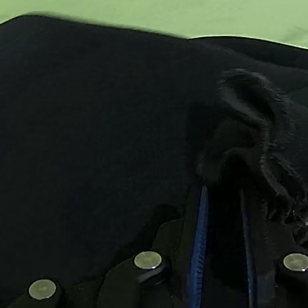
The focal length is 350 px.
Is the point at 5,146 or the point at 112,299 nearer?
the point at 112,299

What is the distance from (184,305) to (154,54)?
5.11 inches

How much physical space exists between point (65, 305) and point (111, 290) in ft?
0.04

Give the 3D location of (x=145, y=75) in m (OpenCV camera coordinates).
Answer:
(-0.005, -0.038, 0.170)

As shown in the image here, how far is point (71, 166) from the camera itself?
6.43 inches

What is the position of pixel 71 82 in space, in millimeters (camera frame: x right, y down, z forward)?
(-42, -34, 168)

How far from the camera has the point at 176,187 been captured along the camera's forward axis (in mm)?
162

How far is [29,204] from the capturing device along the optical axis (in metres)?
0.16

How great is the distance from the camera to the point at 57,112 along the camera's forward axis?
165mm

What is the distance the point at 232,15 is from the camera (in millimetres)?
201

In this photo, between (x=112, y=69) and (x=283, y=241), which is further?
(x=112, y=69)

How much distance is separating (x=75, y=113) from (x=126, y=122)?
0.03m

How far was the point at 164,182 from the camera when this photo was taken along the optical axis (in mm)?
163

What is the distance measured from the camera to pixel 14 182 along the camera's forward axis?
159 millimetres

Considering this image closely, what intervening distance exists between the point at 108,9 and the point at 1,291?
6.37 inches

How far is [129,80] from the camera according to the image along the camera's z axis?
0.17 meters

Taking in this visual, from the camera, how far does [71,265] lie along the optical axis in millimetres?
154

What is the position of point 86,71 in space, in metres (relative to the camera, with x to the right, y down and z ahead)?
(-0.035, -0.040, 0.170)

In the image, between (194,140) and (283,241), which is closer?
(283,241)

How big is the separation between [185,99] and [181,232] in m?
0.08

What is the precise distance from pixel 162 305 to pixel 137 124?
102 mm
